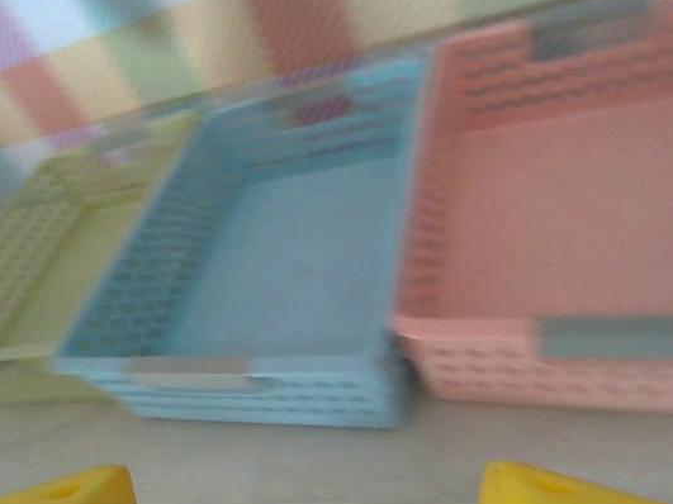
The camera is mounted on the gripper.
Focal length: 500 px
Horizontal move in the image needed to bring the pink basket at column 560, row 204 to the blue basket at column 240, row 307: left.
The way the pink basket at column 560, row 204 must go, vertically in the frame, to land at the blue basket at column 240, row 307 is down.
